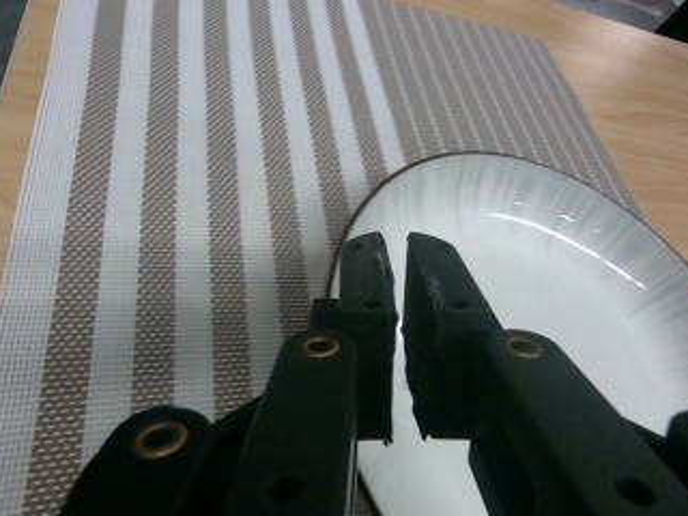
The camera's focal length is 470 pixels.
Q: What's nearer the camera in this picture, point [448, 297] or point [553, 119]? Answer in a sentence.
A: Pretty sure it's point [448, 297].
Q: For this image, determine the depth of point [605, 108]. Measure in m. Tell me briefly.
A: Looks like 0.321m.
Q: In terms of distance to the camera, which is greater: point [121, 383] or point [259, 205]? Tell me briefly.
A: point [259, 205]
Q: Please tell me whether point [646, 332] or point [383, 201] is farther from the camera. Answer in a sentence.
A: Point [646, 332] is farther.
